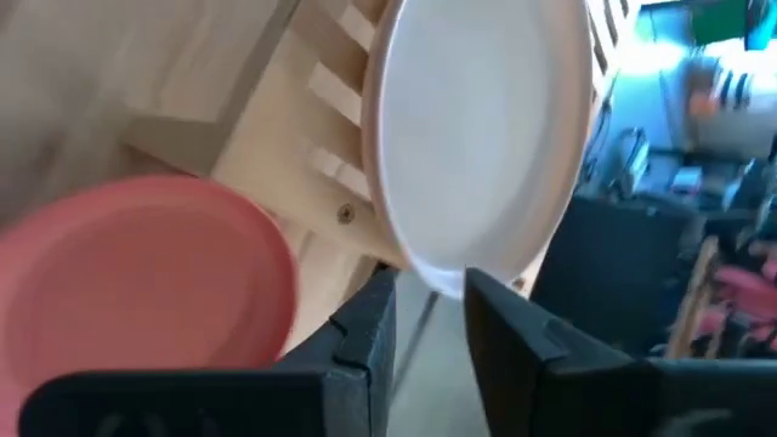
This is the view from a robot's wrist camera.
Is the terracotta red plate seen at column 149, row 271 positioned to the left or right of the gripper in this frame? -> Left.
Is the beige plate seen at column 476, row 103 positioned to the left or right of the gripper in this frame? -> Right.
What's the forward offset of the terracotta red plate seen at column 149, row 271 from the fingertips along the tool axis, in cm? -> 13.6cm.
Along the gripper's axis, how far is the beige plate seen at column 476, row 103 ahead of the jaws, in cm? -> 11.6cm.
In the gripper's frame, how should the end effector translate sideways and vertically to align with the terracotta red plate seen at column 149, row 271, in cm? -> Left by 17.5cm, down by 6.9cm.
